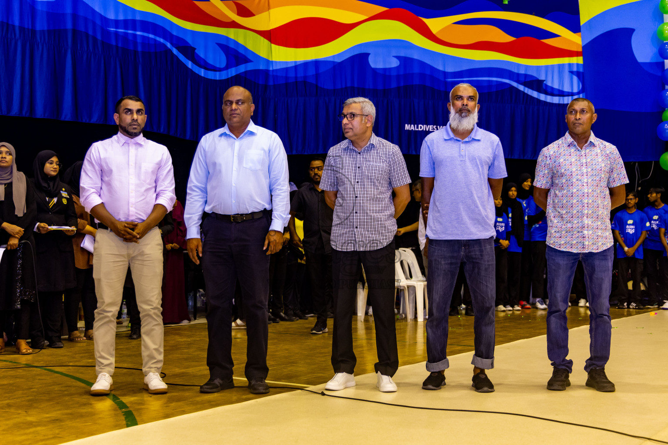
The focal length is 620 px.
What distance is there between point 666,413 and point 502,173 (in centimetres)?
152

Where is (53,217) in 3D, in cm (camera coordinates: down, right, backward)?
(-5, -256, -570)

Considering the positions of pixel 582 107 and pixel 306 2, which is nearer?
pixel 582 107

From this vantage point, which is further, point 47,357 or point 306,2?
point 306,2

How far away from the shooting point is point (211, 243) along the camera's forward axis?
3689 mm

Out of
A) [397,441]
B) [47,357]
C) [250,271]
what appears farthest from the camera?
[47,357]

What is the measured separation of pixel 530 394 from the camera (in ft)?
11.4

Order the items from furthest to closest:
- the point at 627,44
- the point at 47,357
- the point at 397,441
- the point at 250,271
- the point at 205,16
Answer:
the point at 627,44
the point at 205,16
the point at 47,357
the point at 250,271
the point at 397,441

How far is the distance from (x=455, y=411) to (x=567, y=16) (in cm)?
828

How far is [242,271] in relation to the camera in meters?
3.68

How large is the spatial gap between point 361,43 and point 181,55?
2571 mm

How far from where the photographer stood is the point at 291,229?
6.85 meters

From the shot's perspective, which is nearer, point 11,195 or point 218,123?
point 11,195

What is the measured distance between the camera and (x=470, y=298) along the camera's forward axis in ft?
28.1

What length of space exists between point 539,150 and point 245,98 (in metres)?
6.54

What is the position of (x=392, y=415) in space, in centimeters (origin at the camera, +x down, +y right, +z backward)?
(93, 28, -301)

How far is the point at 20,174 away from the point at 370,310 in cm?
446

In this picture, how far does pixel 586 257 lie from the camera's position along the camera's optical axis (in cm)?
369

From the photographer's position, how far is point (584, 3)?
9695mm

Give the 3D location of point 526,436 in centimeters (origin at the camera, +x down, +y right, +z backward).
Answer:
(91, 82, -266)

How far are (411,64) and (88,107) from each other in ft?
14.7

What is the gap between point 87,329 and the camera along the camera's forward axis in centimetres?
607

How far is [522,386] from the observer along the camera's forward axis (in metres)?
3.67
